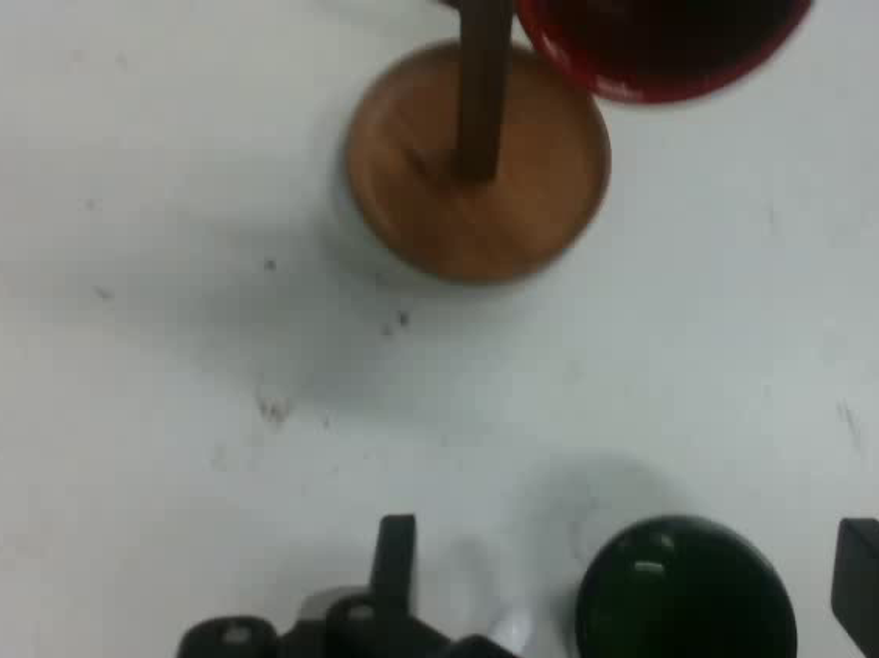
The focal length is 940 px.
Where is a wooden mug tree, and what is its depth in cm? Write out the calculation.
Pixel: (482, 155)
Edges: (399, 63), (559, 254)
Size in the image = sqrt((559 - 399)^2 + (254 - 63)^2) = 249 px
True size ≈ 14.4 cm
Depth = focal length * true size / size in the image = 940 * 14.4 / 249 = 54.4 cm
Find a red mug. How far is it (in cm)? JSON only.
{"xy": [629, 50], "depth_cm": 33.4}
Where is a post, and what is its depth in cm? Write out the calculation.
Pixel: (482, 50)
Edges: (460, 90), (505, 91)
Size in the image = sqrt((505 - 460)^2 + (91 - 90)^2) = 45 px
True size ≈ 2.1 cm
Depth = focal length * true size / size in the image = 940 * 2.1 / 45 = 43.9 cm
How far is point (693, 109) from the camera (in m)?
0.564
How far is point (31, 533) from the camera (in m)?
0.479
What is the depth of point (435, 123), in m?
0.536
